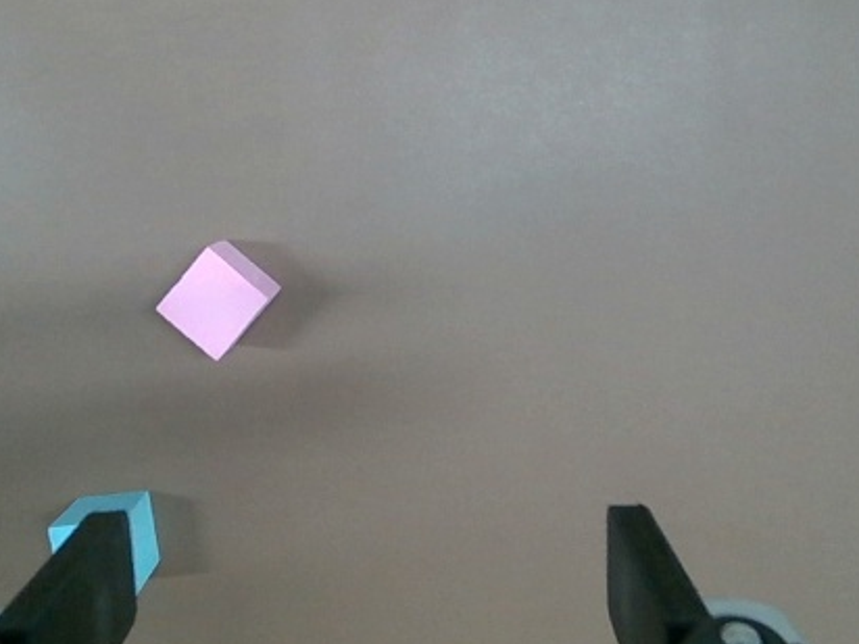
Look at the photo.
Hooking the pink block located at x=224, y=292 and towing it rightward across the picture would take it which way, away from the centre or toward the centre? Toward the centre
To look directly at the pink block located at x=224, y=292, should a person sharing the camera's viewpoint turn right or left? Left
